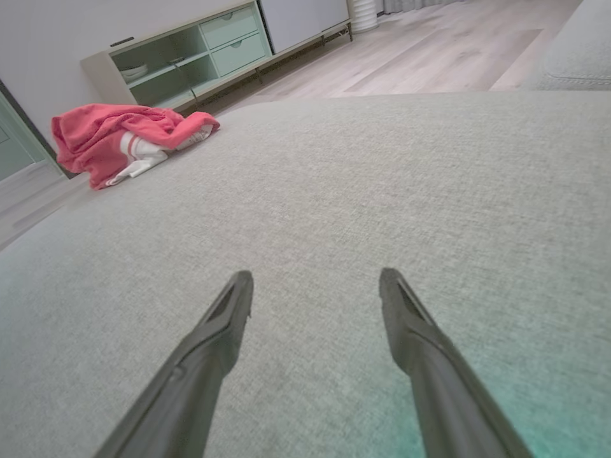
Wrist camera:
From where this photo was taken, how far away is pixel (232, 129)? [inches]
about 16.1in
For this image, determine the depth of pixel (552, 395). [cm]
about 8.7cm
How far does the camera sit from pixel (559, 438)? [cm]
about 7.8cm
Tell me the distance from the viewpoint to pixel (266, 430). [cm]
about 10.8cm
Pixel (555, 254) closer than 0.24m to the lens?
yes
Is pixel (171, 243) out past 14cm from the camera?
yes
